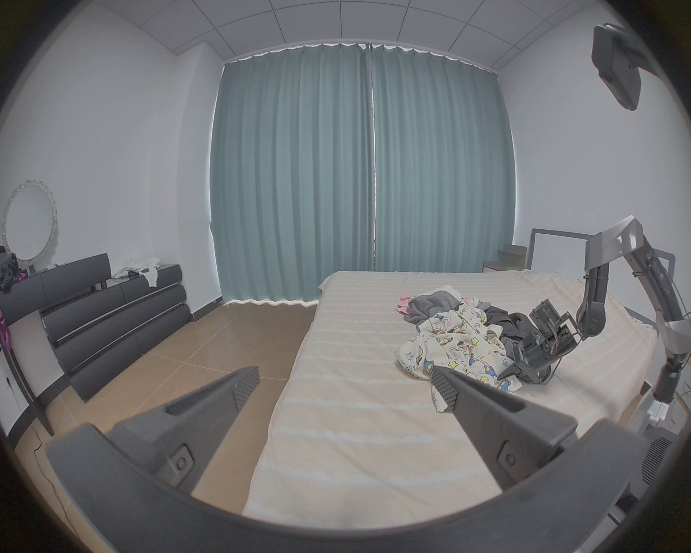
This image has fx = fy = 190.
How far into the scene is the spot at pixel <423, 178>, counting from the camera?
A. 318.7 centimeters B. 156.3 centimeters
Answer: B. 156.3 centimeters
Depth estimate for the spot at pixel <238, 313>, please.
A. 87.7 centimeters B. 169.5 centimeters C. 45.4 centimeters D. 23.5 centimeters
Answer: B. 169.5 centimeters
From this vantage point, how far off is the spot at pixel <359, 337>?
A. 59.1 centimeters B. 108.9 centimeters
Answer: A. 59.1 centimeters
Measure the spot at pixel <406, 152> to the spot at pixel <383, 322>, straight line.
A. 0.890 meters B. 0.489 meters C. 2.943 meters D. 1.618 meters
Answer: D. 1.618 meters
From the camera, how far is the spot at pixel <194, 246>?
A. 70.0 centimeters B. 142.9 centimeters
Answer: B. 142.9 centimeters
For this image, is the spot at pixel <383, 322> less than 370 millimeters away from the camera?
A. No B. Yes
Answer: A. No
